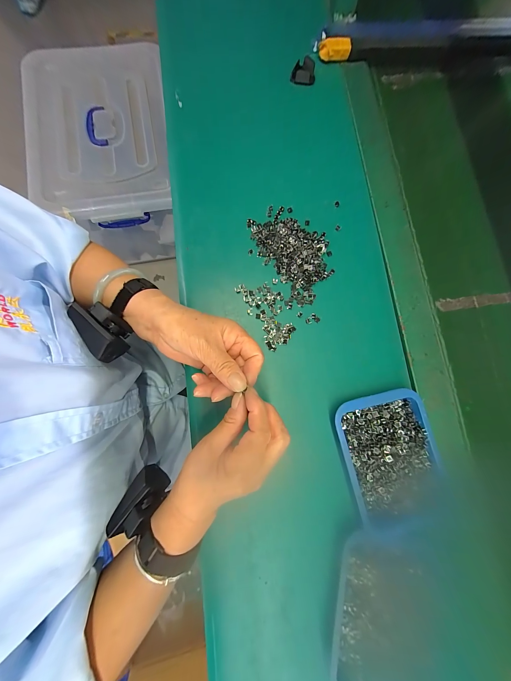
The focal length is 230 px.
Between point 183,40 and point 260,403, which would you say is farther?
point 183,40

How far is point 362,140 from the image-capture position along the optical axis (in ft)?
1.262

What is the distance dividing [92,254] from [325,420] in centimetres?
34.5

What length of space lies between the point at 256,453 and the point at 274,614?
23.9cm

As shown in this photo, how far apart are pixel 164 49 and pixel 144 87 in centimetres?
36.2

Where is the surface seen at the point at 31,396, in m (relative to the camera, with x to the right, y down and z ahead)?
(-0.164, 0.041, 0.171)

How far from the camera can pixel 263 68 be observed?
59.8 centimetres

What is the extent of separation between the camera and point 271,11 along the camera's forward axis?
0.499 m

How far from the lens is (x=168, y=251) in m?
1.079

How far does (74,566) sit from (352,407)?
1.011 feet

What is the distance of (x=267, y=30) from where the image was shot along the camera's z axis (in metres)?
0.524

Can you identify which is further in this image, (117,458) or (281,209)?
(281,209)

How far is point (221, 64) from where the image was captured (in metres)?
0.585

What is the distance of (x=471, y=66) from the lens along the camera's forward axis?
0.433m

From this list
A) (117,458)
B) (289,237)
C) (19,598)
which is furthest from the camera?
(289,237)

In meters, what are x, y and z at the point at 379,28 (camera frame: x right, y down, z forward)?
(0.214, -0.537, 0.402)

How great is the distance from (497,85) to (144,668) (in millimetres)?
1682

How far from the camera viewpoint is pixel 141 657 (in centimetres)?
70.9

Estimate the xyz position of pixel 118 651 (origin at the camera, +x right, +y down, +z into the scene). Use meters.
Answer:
(-0.121, 0.275, 0.206)

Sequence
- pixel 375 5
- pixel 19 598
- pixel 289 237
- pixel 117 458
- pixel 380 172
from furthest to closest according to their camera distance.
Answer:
pixel 375 5, pixel 380 172, pixel 289 237, pixel 117 458, pixel 19 598

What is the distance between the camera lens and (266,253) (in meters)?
0.335

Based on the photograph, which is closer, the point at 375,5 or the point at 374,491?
the point at 374,491

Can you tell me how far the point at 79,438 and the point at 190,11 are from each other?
82.2 centimetres
